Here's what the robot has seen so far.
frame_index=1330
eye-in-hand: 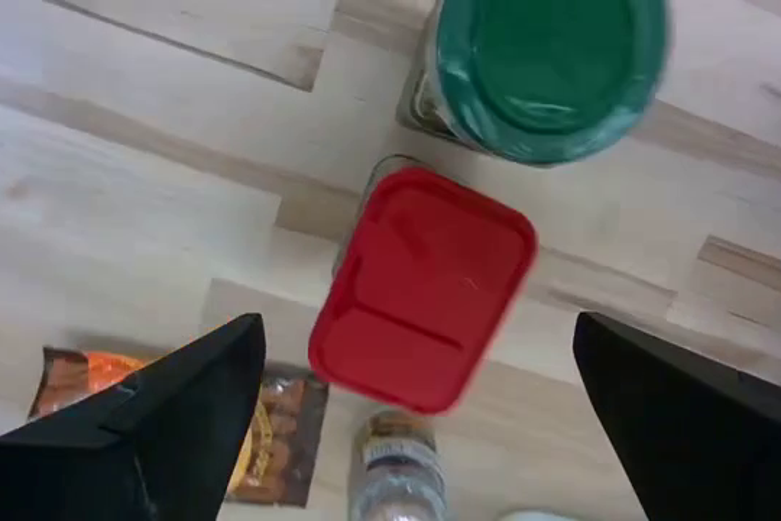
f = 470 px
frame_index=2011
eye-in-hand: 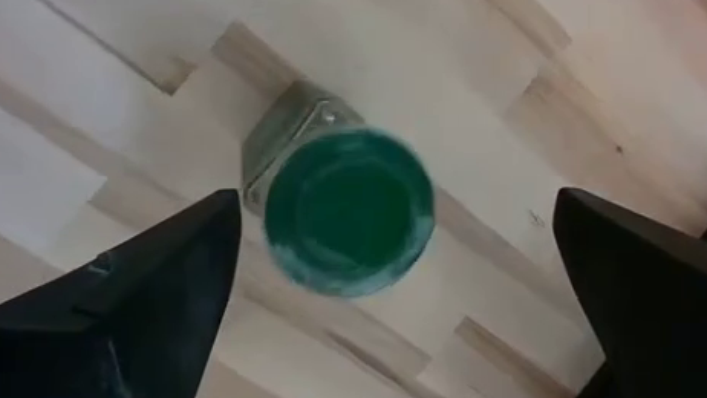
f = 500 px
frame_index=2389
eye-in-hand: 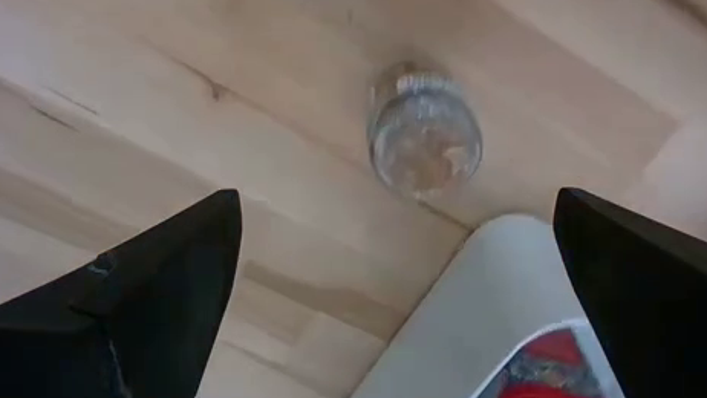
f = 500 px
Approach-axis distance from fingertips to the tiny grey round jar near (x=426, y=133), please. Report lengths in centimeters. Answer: 5.9 centimetres
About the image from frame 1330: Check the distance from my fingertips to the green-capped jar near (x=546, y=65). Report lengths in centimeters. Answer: 6.2 centimetres
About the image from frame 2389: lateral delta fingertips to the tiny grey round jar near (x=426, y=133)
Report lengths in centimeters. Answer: Right 1.0 centimetres
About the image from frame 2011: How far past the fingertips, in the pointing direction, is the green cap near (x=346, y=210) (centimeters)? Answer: 1.3 centimetres
